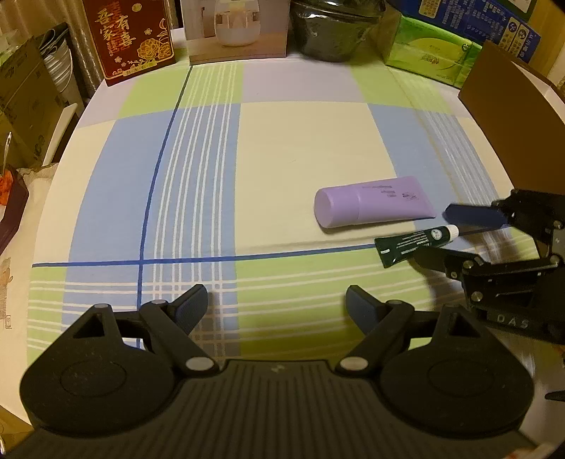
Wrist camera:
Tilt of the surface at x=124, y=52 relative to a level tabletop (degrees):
87°
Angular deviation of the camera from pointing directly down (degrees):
26°
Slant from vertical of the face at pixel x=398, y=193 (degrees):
76°
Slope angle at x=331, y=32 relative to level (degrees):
74°
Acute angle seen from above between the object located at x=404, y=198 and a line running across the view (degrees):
11°
